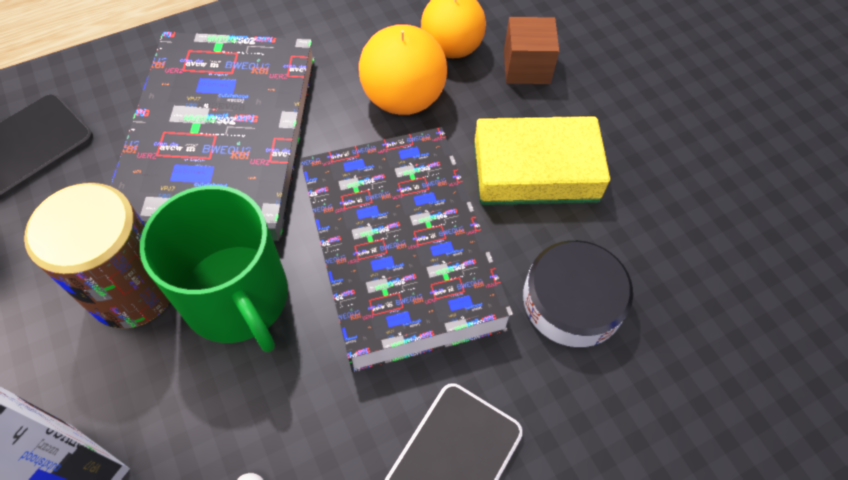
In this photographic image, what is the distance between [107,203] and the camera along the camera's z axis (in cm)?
47.7

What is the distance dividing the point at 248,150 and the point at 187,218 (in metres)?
0.109

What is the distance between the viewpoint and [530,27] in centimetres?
65.9

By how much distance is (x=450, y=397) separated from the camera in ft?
1.691

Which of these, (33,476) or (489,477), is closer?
(33,476)

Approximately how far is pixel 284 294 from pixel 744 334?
0.384 m

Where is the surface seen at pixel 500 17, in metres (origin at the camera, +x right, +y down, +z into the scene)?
(0.084, -0.244, 0.730)

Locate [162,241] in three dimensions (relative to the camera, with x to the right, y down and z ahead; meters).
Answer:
(-0.200, 0.001, 0.509)

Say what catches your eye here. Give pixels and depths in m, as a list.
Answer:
- block (530,50): 0.644 m
- sponge (540,161): 0.591 m

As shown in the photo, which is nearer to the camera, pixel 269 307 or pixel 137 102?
pixel 269 307

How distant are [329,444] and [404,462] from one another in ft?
0.195

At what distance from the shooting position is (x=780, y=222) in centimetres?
60.7

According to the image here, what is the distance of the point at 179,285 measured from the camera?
0.550 metres

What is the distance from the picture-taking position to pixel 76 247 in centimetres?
45.9

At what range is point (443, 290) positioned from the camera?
53.0cm

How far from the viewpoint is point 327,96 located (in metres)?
0.671

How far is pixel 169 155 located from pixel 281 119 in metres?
0.105

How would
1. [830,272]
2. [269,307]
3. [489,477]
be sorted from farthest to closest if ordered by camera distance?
[830,272]
[269,307]
[489,477]
